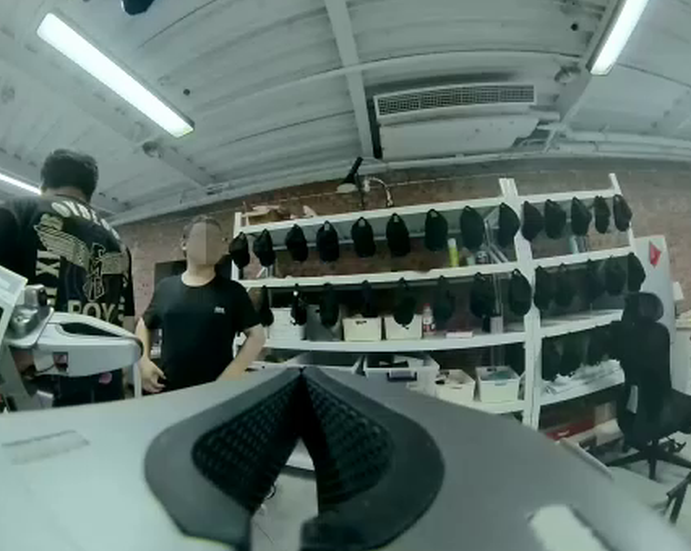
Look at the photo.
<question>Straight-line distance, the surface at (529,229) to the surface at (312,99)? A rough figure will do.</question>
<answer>Around 174cm.</answer>
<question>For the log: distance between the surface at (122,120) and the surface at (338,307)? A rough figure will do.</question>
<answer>232cm</answer>
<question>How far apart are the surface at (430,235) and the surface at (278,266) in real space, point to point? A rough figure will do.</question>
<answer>143cm</answer>
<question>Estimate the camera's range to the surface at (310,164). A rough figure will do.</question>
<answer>248cm, roughly.</answer>
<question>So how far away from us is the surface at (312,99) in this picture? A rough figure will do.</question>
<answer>The camera is 159cm from the surface at (312,99).</answer>
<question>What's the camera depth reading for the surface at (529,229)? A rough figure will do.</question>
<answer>128cm from the camera.</answer>
